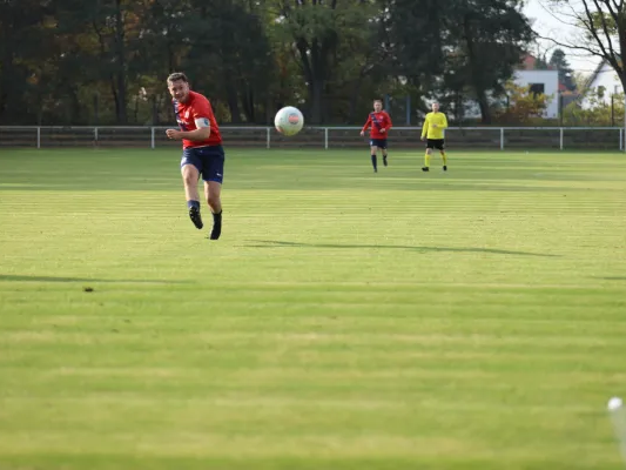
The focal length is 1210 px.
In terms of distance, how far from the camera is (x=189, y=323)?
7345mm

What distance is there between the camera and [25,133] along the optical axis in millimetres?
57945

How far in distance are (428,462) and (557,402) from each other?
108cm

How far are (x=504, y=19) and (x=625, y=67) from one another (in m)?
8.03

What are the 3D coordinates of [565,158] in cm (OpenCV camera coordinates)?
(905, -276, 4337)

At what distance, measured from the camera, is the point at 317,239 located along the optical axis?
42.9ft

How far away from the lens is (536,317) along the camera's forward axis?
24.9 feet

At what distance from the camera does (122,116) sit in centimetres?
6476

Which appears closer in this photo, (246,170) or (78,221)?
(78,221)

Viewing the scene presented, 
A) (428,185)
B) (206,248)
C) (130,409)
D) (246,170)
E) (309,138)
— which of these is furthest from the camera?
(309,138)

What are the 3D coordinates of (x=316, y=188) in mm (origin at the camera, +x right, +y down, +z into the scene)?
(68, -894, 23359)

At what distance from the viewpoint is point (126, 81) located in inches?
2621

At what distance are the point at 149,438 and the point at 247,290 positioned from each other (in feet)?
13.4

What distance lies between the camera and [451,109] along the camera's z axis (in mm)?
63792

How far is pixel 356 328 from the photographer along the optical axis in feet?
23.6

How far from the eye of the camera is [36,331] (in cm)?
707

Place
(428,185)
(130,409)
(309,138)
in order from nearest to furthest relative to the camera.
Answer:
(130,409) → (428,185) → (309,138)

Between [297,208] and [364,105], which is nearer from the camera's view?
[297,208]

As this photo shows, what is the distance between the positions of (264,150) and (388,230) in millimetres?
37378

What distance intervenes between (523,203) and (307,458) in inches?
585

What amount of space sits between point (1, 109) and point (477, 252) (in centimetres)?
5359

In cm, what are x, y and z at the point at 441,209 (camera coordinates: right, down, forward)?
(187, -37, 1766)

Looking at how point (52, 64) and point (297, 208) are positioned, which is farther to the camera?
point (52, 64)
